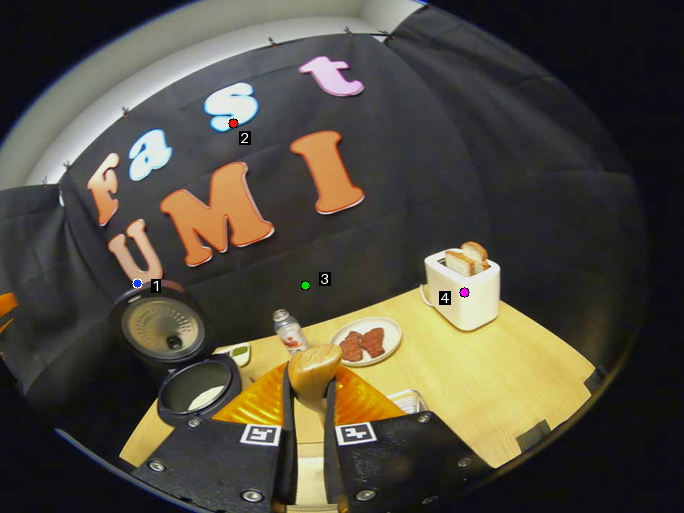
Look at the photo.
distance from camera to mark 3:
774 mm
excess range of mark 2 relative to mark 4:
141 mm
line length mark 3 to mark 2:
696 mm
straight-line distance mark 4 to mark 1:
1200 mm
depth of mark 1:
700 mm
